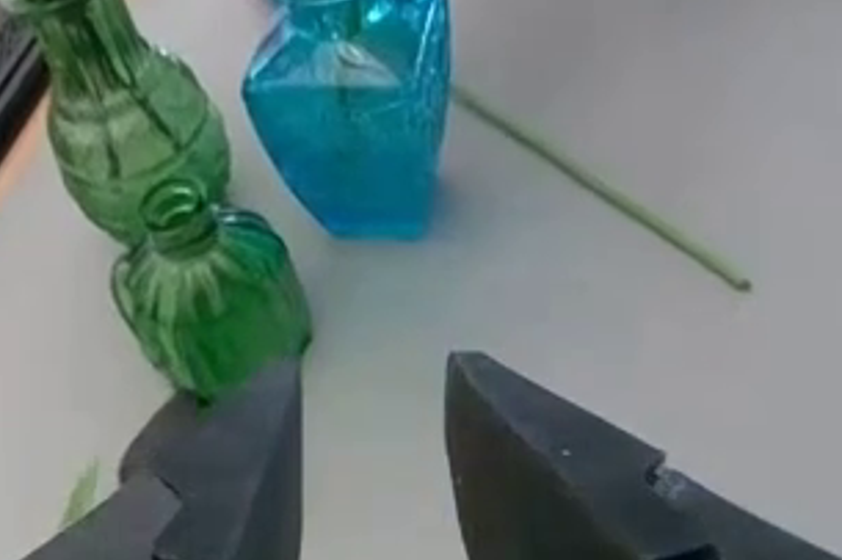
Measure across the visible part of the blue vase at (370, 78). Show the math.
Physical size ≈ 7.5 cm
Edge pixels: (252, 64), (449, 88)
Size in pixels = √((449 - 252)² + (88 - 64)²) = 198 px
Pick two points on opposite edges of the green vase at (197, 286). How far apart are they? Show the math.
Physical size ≈ 6.4 cm
Edge pixels: (128, 325), (280, 241)
Size in pixels = √((280 - 128)² + (325 - 241)²) = 174 px
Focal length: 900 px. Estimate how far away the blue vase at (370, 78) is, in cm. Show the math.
Distance from the camera = focal length × physical size / size in pixels = 900 × 7.5 / 198 = 34.1 cm
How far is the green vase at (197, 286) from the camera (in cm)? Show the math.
Distance from the camera = focal length × physical size / size in pixels = 900 × 6.4 / 174 = 33.1 cm
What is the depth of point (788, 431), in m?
0.293
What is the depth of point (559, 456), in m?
0.076
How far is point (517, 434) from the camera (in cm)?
8.0
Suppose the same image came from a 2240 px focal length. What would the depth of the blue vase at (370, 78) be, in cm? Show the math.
Distance from the camera = focal length × physical size / size in pixels = 2240 × 7.5 / 198 = 84.8 cm
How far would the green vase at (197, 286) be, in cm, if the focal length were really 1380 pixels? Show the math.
Distance from the camera = focal length × physical size / size in pixels = 1380 × 6.4 / 174 = 50.8 cm
